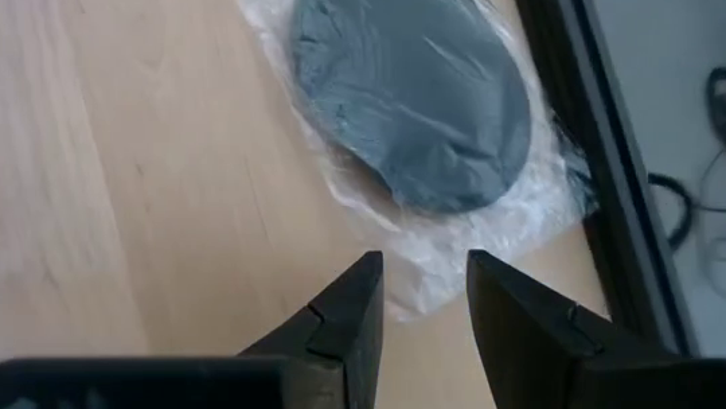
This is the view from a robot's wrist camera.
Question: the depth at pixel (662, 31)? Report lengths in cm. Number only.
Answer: 156.7

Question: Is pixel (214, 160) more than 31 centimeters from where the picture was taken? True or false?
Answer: false

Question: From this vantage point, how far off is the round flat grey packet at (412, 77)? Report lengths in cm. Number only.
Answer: 14.2

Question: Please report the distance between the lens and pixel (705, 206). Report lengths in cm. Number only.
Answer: 149.6

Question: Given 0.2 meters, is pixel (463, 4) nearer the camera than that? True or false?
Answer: true

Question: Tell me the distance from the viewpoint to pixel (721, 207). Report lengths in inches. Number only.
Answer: 60.1

